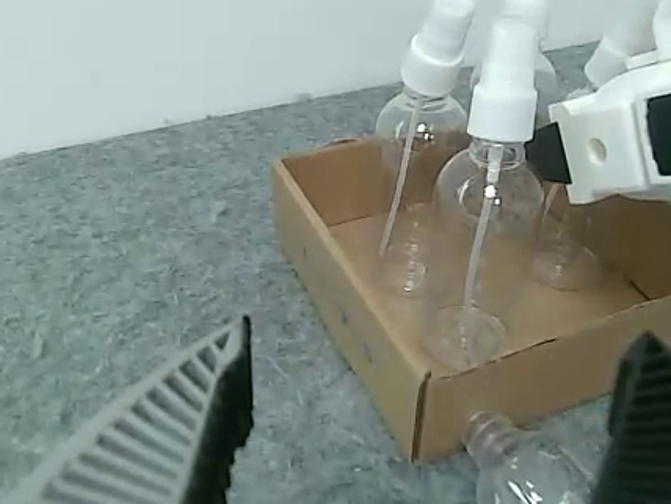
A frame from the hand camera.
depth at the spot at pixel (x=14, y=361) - 36 cm
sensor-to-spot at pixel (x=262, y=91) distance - 52 cm
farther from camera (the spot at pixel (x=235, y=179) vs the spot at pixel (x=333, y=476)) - the spot at pixel (x=235, y=179)
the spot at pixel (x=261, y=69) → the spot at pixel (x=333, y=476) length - 30 cm
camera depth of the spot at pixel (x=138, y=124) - 50 cm
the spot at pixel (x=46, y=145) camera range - 49 cm
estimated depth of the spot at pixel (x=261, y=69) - 50 cm
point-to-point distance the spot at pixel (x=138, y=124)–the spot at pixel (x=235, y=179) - 10 cm
